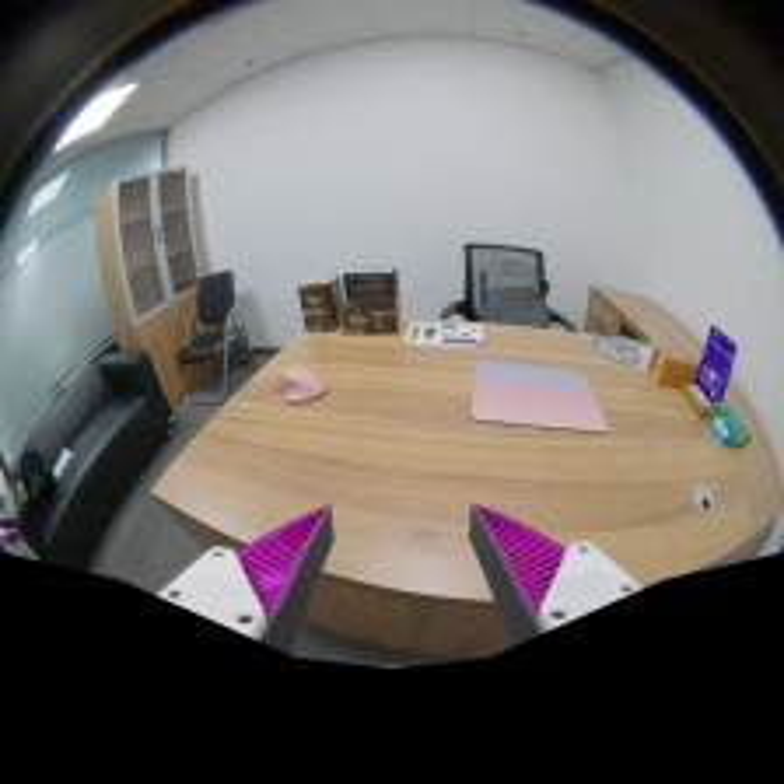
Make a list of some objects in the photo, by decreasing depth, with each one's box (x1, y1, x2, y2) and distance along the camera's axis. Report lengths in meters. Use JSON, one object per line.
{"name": "black chair", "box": [178, 270, 252, 406], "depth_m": 1.977}
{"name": "black chair", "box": [441, 245, 578, 332], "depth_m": 1.309}
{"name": "wooden cabinet", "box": [584, 287, 648, 340], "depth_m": 1.149}
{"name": "brown box", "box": [298, 276, 340, 332], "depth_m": 0.807}
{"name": "white printed paper", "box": [406, 322, 483, 346], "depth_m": 0.793}
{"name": "brown box", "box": [343, 298, 399, 336], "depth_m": 0.792}
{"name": "pink and blue mat", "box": [472, 360, 609, 430], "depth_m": 0.552}

